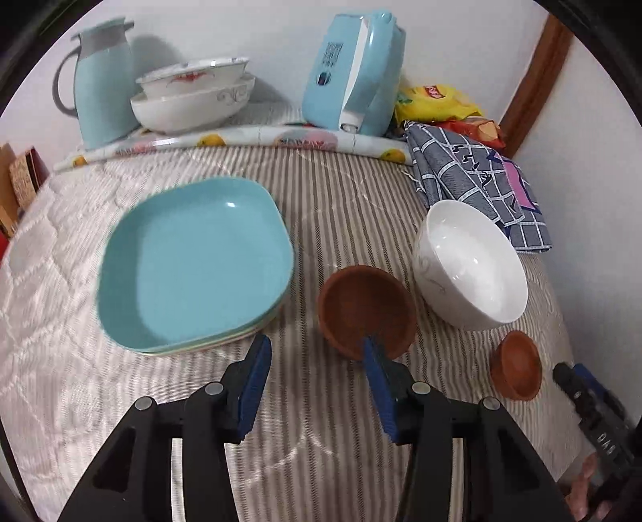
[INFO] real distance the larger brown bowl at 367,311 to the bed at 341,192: 145 millimetres
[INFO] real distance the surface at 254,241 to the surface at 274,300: 76 millimetres
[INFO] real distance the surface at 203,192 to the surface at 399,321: 192 millimetres
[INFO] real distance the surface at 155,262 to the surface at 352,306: 161 millimetres
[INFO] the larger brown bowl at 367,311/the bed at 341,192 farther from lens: the bed
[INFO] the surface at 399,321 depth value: 172 millimetres
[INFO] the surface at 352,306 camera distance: 181 millimetres
